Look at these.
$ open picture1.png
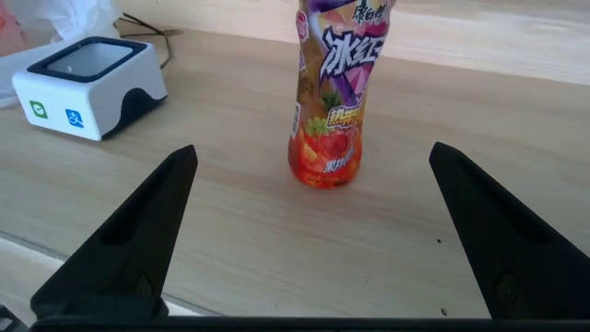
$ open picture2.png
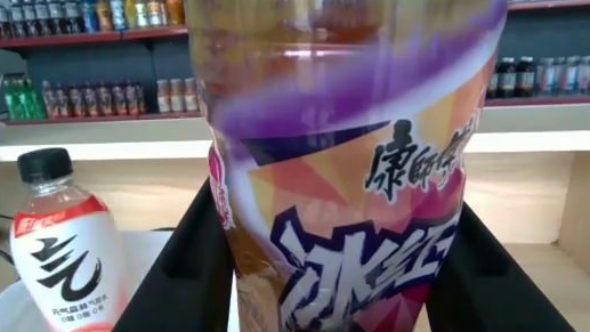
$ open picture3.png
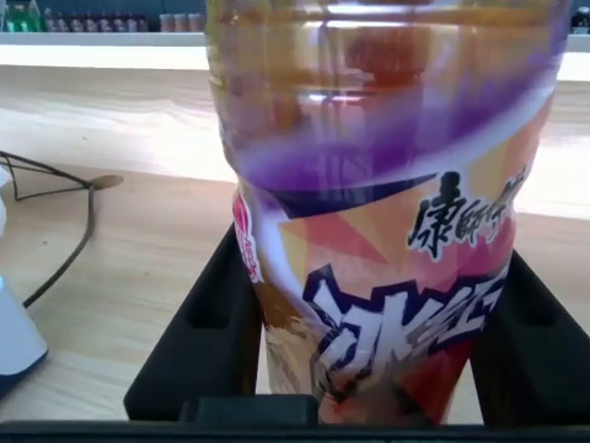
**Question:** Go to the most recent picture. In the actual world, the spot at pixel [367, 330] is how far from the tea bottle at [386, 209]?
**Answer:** About 25 millimeters.

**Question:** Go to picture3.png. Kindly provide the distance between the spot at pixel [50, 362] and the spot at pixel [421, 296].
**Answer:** About 291 millimeters.

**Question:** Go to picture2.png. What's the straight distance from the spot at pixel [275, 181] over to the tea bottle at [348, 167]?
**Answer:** About 13 millimeters.

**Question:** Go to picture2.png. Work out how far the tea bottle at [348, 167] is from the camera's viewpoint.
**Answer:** About 65 millimeters.

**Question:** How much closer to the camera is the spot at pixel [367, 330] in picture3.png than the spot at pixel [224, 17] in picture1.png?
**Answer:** 518 millimeters.

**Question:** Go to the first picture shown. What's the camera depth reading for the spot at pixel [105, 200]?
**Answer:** About 251 millimeters.

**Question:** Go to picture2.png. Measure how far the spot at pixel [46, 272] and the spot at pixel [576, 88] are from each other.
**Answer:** About 1884 millimeters.

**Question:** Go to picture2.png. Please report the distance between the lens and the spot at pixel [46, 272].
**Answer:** About 226 millimeters.

